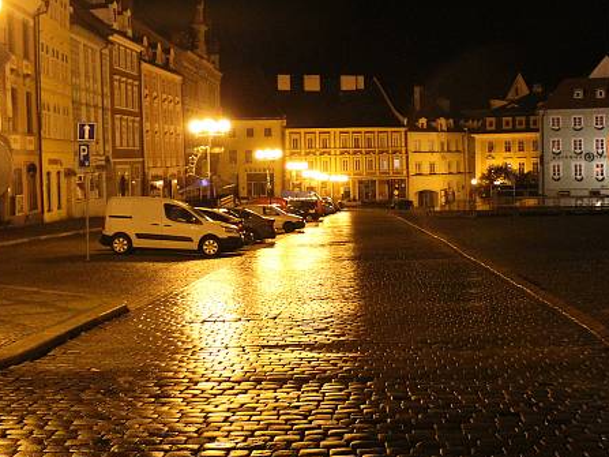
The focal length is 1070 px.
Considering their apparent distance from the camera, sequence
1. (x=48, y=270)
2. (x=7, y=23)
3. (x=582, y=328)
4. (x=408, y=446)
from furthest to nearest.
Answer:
(x=7, y=23)
(x=48, y=270)
(x=582, y=328)
(x=408, y=446)

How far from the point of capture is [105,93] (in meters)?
64.3

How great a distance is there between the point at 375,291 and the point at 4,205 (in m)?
30.6

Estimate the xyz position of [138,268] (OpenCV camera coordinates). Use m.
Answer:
(-4.07, 0.96, 26.43)

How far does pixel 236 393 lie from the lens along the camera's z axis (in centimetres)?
1002

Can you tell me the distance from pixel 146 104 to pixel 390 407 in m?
66.9

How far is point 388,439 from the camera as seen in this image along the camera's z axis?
8.09 metres

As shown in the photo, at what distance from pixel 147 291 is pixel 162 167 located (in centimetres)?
5959

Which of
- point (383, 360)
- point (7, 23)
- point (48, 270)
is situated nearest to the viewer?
point (383, 360)

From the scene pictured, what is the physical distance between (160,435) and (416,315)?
784 cm

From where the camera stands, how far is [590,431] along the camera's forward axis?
8.19 metres

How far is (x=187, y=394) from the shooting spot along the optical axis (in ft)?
32.8

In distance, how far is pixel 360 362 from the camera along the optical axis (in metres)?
11.6

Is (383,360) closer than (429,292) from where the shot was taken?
Yes

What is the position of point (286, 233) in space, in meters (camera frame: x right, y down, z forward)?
(-0.75, 0.23, 45.59)

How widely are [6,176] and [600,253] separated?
18726 millimetres

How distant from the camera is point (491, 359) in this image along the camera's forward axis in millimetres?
11679

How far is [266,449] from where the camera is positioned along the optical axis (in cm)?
786

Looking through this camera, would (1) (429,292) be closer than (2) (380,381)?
No

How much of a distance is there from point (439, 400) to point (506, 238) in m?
29.0

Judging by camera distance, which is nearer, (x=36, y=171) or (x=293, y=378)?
(x=293, y=378)

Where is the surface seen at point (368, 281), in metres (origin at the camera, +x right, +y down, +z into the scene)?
(1.29, 1.06, 21.41)

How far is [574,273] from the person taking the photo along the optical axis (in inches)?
874
